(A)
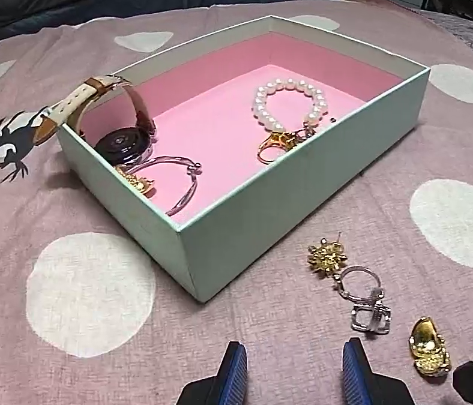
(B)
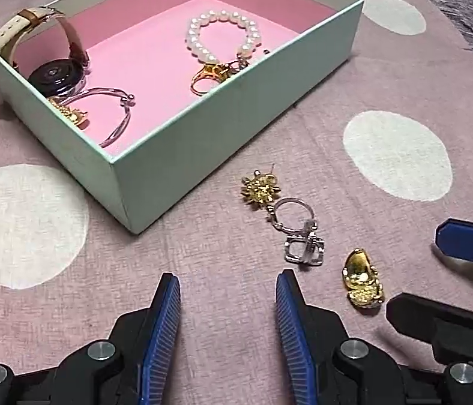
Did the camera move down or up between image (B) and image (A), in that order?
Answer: Up
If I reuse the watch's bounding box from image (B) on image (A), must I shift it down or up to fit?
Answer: Down
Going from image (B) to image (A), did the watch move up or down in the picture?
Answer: Down
